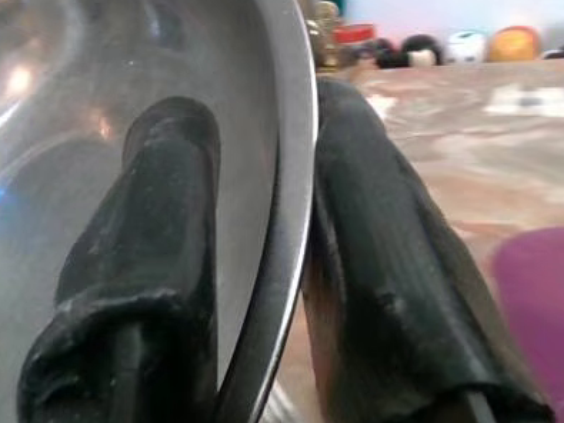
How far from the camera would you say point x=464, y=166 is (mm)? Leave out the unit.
586
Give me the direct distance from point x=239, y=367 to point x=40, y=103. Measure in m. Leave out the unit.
0.145
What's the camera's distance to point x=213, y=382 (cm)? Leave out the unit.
6.8
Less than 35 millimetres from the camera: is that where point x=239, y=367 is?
Nope.
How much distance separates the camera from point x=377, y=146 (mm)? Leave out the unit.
73
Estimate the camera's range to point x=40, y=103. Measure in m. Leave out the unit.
0.182
